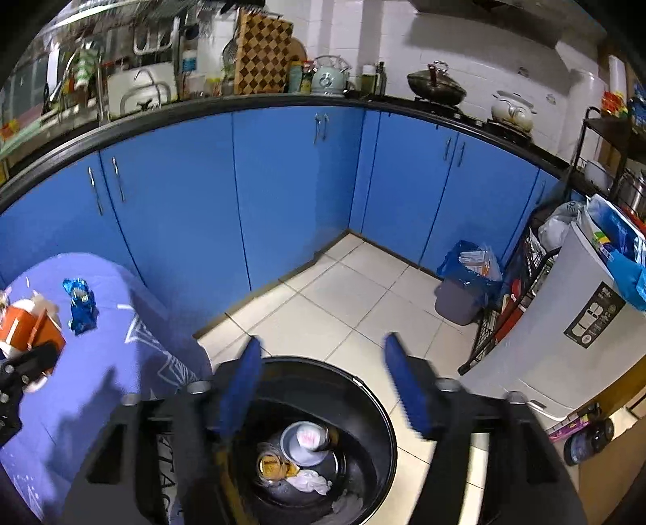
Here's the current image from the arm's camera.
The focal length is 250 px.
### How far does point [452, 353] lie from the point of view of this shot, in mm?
871 millimeters.

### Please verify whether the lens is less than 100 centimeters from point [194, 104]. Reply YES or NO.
YES.

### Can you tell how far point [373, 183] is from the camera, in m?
1.175 meters.

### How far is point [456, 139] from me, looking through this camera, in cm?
78.9 centimeters.

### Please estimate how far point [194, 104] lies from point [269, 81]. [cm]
68.5 centimeters.

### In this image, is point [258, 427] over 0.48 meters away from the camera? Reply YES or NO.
NO.

